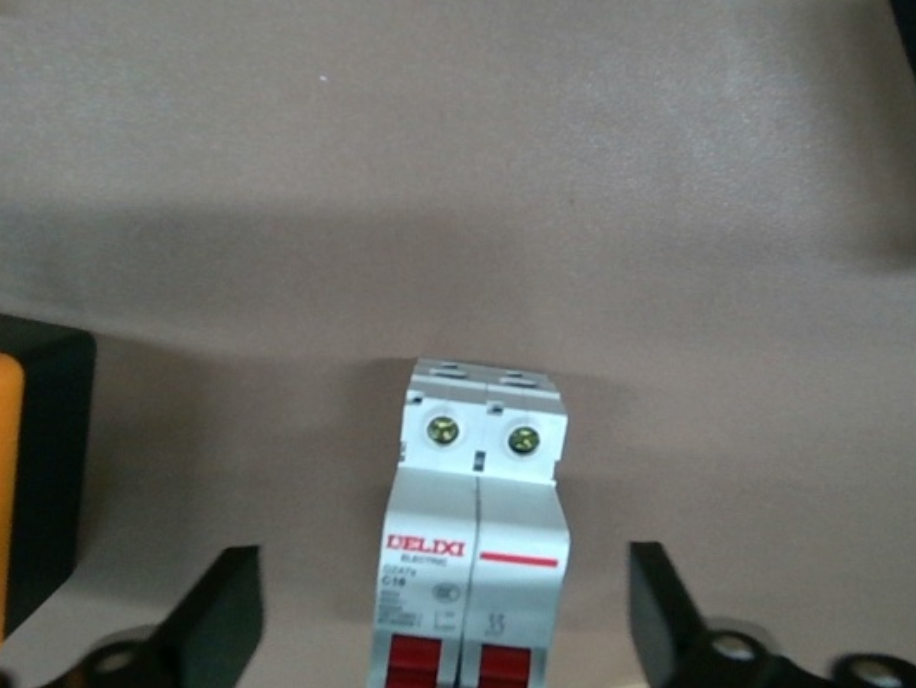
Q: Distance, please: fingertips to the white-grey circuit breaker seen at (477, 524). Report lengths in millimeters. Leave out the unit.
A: 40
